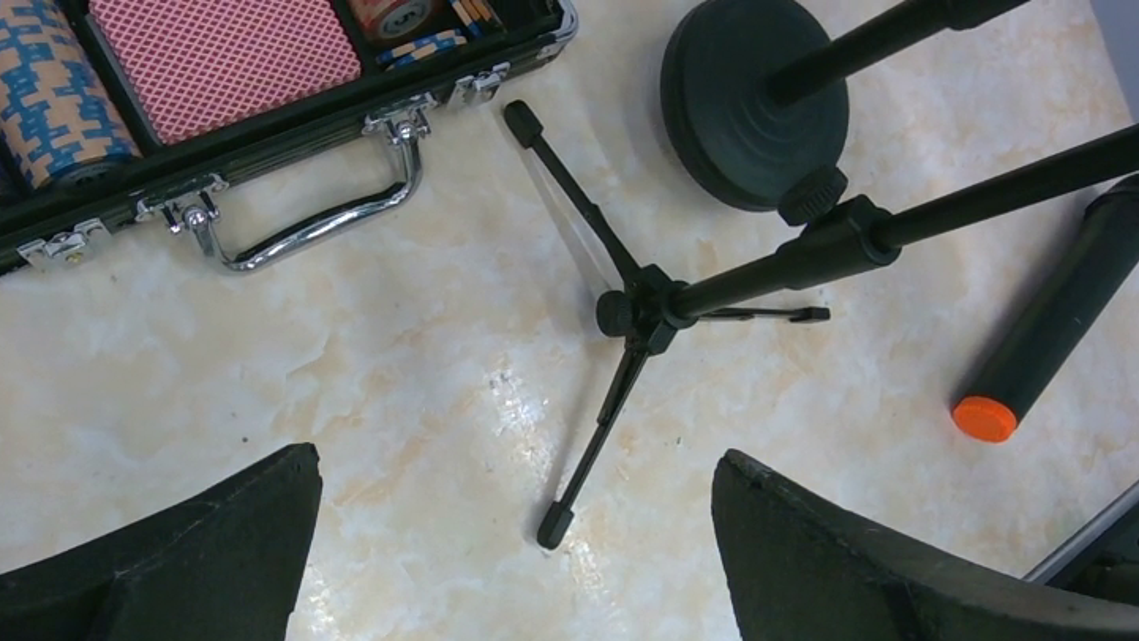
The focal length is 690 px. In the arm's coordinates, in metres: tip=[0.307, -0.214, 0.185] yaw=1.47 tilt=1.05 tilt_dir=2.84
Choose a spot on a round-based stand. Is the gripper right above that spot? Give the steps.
Round-based stand: at (751, 142)
Going straight down, the gripper lands at: (382, 472)
Gap right in the image ≈ 0.167 m
Gap up in the image ≈ 0.162 m
Image right, in the arm's axes = (cos(yaw), sin(yaw)) = (cos(1.47), sin(1.47)) = (0.101, 0.995)
Image up, in the arm's axes = (-sin(yaw), cos(yaw)) = (-0.995, 0.101)
Move = gap right × image right + gap up × image up = 0.167 × (0.101, 0.995) + 0.162 × (-0.995, 0.101) = (-0.144, 0.183) m
New position = tip + move = (0.307, -0.214) + (-0.144, 0.183) = (0.163, -0.031) m
Distance to move = √((-0.144)² + 0.183²) = 0.233 m
Lined up (within 0.02 m)? 0.233 ≥ 0.02, so no
